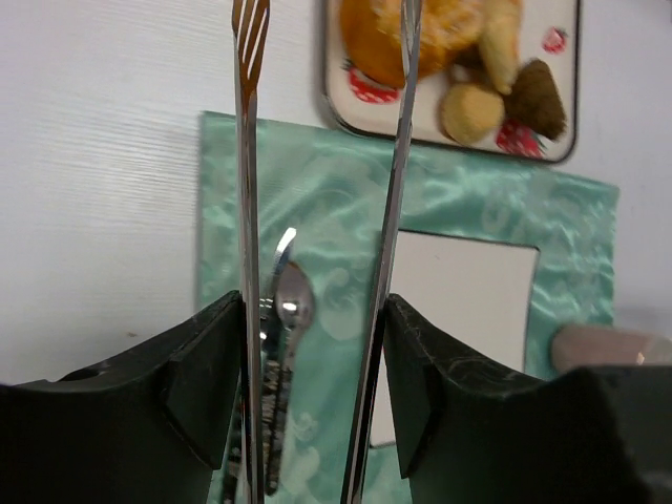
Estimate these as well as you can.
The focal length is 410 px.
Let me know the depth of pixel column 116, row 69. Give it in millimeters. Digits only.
312
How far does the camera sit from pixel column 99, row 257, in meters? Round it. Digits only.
0.31
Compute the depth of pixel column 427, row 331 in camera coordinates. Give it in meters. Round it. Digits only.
0.10
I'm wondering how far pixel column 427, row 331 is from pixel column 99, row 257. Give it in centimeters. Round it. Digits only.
29
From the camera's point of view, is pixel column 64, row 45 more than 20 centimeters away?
Yes
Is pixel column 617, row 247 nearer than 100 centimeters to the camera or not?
Yes
